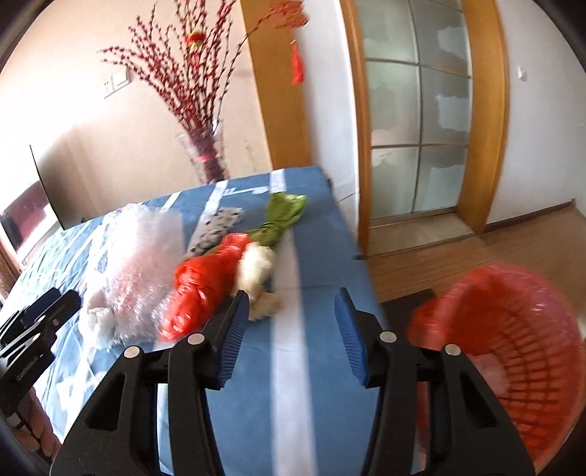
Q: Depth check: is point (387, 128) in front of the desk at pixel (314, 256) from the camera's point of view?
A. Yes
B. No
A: B
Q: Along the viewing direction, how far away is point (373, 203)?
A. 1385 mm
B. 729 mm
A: A
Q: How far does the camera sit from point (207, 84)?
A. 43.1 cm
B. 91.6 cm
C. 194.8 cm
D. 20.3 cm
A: A
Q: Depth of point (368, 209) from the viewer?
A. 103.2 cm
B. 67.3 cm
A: A
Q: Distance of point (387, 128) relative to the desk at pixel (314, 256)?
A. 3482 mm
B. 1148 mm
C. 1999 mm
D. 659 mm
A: B
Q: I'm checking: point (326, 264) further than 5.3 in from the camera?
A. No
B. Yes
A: B
